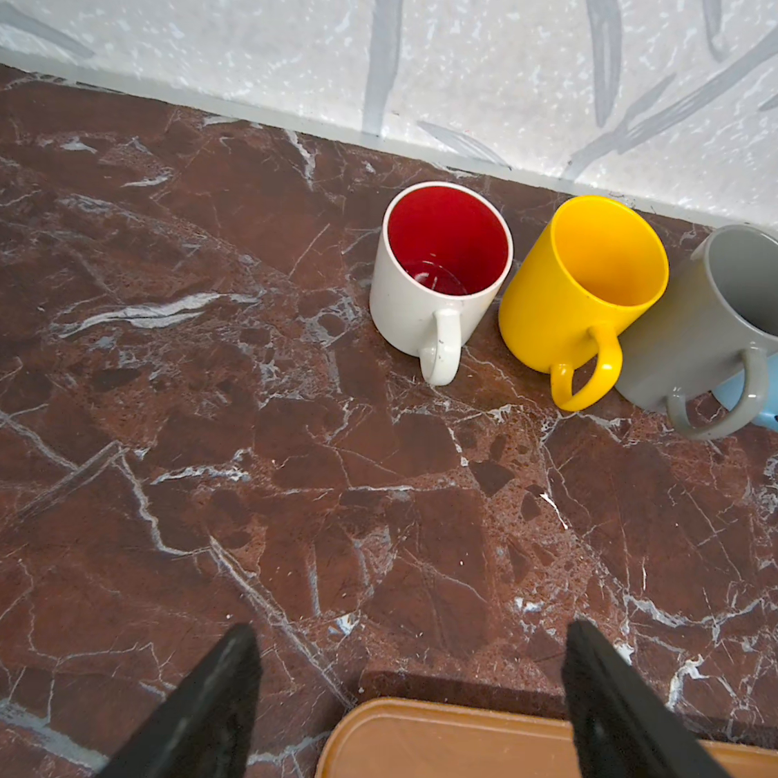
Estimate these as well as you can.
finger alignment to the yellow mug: 91 millimeters right and 3 millimeters up
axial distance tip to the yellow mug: 224 millimeters
